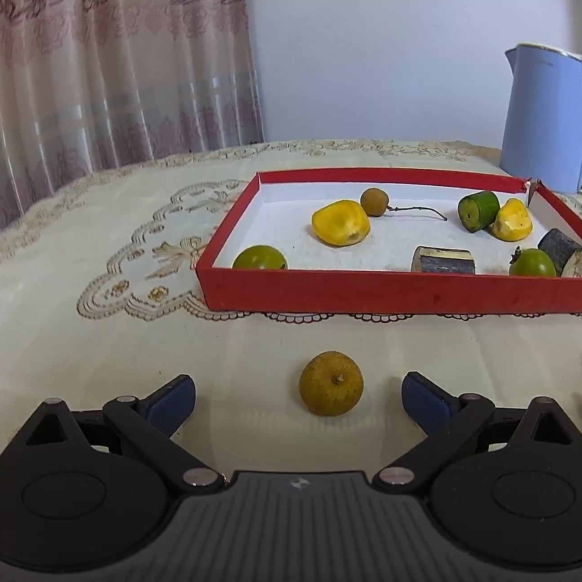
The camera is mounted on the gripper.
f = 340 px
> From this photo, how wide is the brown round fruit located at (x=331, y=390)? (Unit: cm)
3 cm.
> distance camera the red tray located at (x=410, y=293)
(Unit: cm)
18 cm.
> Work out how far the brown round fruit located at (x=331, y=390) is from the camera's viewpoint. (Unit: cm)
14 cm.
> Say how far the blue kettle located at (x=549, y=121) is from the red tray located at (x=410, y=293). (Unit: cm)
42 cm.
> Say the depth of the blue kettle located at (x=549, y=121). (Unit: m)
0.34 m.
